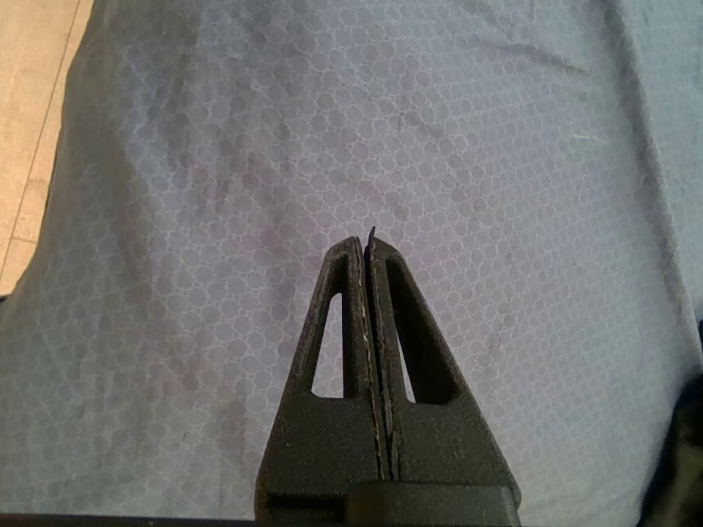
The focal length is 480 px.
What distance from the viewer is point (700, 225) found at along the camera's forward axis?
1.119ft

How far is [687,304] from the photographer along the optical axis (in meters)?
0.315

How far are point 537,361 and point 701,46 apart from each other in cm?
27.1

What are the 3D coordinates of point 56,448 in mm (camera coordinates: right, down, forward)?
(-118, 74, 180)

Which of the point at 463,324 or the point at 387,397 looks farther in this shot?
the point at 463,324

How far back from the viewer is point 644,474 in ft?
1.061

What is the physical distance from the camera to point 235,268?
0.183 meters

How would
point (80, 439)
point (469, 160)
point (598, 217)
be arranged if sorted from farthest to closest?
point (598, 217) > point (469, 160) > point (80, 439)

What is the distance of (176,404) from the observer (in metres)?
0.177

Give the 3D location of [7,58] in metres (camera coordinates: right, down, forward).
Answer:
(-0.473, -0.282, 0.623)

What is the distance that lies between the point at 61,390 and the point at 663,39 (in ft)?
1.325

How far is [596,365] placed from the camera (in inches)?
11.31

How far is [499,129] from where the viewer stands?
9.54 inches

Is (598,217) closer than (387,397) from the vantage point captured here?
No

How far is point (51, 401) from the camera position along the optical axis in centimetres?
17.9

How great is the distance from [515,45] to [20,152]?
2.198ft

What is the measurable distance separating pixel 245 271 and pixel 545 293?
0.541 ft

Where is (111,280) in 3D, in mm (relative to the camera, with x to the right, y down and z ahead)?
(-93, 7, 178)

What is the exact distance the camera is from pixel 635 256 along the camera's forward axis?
29.7cm

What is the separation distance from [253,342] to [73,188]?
103mm

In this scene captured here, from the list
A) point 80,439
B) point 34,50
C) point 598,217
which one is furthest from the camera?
point 34,50

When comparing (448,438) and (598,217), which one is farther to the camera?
(598,217)

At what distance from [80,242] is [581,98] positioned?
26.4 centimetres
